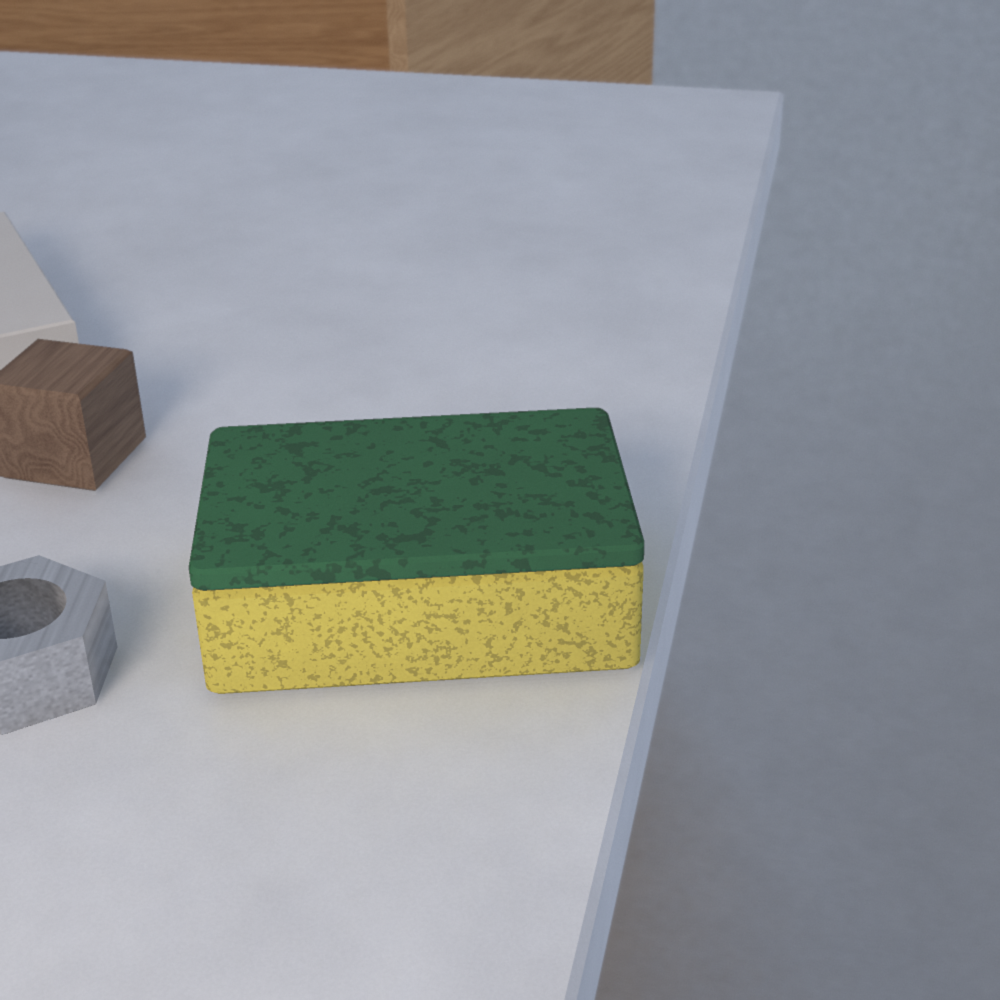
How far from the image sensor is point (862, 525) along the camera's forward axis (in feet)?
6.81

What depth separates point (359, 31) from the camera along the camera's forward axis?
158.0 cm

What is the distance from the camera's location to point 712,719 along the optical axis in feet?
5.73

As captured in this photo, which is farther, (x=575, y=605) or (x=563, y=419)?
(x=563, y=419)

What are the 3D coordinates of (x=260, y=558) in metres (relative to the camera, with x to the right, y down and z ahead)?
(-0.055, 0.013, 0.355)

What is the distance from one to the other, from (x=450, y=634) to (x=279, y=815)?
0.06 m

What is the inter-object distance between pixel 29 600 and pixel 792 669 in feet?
4.97

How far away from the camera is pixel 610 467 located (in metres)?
0.39

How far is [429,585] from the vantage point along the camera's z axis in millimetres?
359

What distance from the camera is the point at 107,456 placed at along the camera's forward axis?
1.489 ft

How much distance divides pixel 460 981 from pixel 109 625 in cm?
13.6

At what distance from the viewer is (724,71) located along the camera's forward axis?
3790 mm

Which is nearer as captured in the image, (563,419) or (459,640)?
(459,640)

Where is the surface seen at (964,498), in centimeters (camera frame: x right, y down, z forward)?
(63.3, -0.2, 212.8)

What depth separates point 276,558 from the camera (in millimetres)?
355

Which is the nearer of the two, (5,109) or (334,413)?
(334,413)

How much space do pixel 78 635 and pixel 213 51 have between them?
133.7 centimetres
